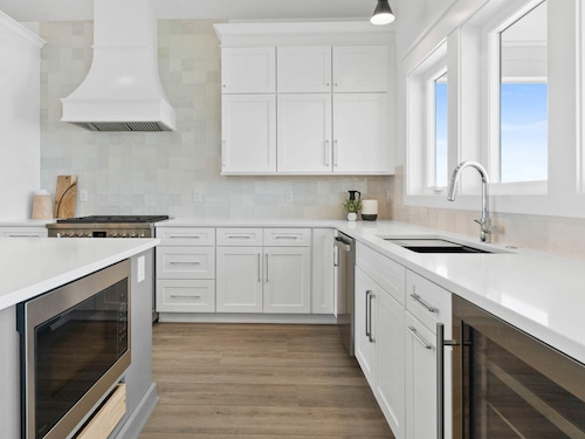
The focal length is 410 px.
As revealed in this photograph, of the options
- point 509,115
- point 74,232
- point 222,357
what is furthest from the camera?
point 74,232

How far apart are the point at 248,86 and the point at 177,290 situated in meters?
1.96

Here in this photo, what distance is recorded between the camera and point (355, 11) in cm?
401

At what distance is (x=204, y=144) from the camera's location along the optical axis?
4155 mm

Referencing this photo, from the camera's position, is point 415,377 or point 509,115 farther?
point 509,115

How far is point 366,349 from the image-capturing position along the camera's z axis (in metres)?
2.37

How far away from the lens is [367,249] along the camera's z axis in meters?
2.32

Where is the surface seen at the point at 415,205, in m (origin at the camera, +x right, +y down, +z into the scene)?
(0.96, -0.11, 3.30)

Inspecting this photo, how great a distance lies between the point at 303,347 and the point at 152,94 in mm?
2533

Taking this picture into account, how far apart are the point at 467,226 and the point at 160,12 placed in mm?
3484

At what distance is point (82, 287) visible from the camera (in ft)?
4.27

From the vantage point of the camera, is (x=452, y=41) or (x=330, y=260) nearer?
(x=452, y=41)

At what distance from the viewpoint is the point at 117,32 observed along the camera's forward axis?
3712 millimetres

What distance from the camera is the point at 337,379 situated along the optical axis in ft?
8.36

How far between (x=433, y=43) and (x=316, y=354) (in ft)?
7.46

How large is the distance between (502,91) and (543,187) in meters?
0.71

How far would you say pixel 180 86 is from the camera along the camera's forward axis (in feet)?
13.5

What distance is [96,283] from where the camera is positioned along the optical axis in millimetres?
1418

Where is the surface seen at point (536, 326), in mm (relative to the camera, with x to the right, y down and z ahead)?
(443, 194, 786)

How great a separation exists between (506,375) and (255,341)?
2.43 meters

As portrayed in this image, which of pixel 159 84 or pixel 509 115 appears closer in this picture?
pixel 509 115

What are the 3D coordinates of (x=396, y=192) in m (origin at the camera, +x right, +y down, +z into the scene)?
(0.96, -0.25, 3.89)

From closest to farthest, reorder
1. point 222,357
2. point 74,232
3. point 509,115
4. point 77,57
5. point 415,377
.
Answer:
point 415,377
point 509,115
point 222,357
point 74,232
point 77,57
